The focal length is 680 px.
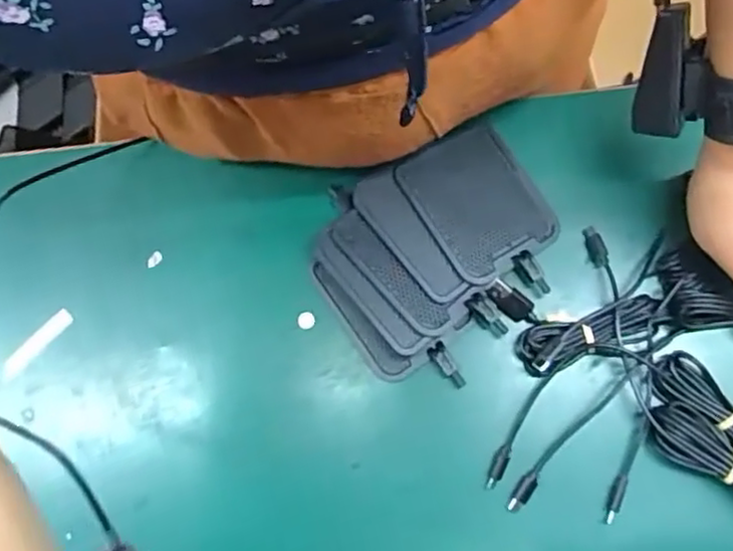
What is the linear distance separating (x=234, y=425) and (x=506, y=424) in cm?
17.9

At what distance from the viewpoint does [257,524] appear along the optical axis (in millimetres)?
462

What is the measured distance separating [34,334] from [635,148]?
16.77 inches

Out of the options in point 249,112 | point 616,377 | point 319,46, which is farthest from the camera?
point 616,377

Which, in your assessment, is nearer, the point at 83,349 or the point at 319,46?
the point at 319,46

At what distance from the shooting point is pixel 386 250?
449 millimetres

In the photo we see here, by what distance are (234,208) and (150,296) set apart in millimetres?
82

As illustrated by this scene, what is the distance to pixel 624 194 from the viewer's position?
461 millimetres

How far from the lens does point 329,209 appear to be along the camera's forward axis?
18.67 inches

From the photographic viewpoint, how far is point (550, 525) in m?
0.43

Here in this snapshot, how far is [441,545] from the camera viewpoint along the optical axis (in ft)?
1.41

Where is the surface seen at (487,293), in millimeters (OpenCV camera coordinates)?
(79, 11, 442)

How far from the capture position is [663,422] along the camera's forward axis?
1.332ft

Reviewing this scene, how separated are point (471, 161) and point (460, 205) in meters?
0.03

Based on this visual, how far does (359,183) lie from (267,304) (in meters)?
0.11

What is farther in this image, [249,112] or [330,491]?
[330,491]

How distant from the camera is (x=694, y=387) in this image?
0.41 meters

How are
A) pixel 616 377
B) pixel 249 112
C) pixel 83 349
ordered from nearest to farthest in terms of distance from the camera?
pixel 249 112
pixel 616 377
pixel 83 349

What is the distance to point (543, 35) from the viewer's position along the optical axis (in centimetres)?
35.7

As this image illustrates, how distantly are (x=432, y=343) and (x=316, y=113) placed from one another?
0.17 meters

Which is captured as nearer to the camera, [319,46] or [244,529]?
[319,46]

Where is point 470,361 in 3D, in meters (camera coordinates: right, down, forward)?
(0.068, 0.055, 0.450)

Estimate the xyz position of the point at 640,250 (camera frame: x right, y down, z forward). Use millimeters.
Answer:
(185, -17, 448)
